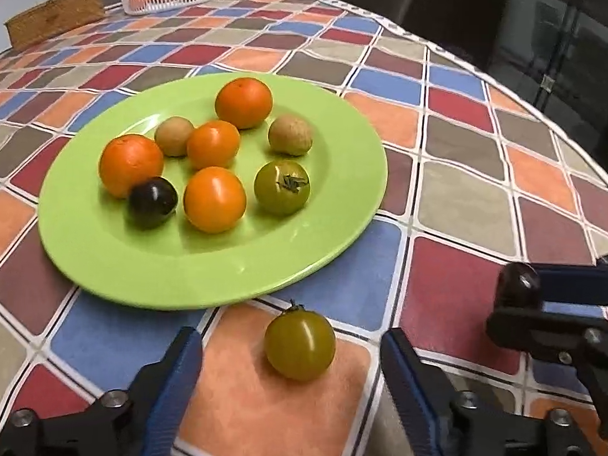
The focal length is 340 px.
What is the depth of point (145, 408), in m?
0.073
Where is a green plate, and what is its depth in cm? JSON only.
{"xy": [172, 265], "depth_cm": 14.9}
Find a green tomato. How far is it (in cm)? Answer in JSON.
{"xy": [280, 182], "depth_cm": 16.5}
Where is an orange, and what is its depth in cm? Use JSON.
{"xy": [212, 195], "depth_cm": 15.6}
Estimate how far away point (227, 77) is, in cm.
26.1
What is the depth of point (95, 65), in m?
0.360
